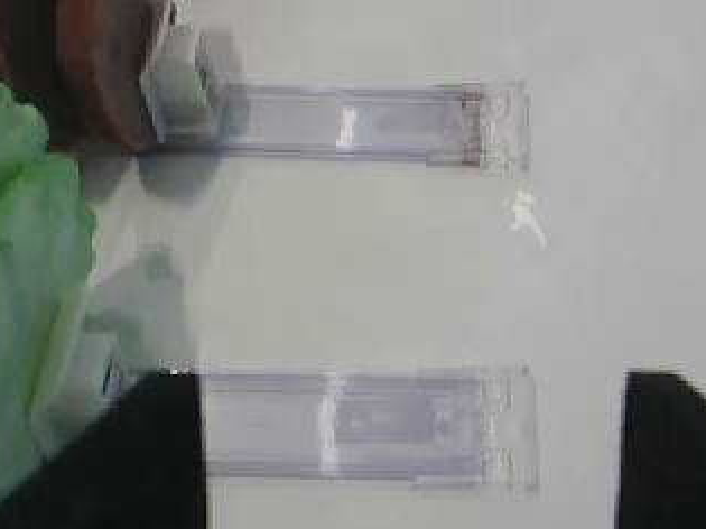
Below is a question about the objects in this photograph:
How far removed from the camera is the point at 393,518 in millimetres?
332

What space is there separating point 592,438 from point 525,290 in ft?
0.189

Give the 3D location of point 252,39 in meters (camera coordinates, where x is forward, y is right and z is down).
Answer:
(0.448, -0.041, -0.093)

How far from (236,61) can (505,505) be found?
21.1 centimetres

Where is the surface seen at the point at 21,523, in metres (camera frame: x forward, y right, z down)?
(0.088, -0.026, 0.020)

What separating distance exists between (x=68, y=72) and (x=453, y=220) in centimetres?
14.0

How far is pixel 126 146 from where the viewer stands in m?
0.381

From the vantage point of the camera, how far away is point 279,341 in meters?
0.369

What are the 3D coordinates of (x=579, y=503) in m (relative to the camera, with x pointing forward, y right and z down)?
(0.330, 0.068, 0.072)

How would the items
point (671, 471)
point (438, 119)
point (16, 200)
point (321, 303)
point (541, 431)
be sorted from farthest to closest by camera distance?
point (438, 119), point (321, 303), point (541, 431), point (16, 200), point (671, 471)

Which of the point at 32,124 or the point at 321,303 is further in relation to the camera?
the point at 321,303

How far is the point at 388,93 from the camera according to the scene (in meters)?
0.427

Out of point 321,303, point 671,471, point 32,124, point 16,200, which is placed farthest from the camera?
point 321,303

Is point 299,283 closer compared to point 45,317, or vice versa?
point 45,317

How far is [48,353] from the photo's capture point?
0.986ft

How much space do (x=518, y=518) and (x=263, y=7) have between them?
241 mm

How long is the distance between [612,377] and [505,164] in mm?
94

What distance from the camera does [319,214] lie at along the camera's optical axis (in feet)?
1.303

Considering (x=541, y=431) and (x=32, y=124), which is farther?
(x=541, y=431)

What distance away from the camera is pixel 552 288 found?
373mm

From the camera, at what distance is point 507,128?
0.413 metres

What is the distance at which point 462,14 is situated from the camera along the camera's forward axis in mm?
450

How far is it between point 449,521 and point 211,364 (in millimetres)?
94
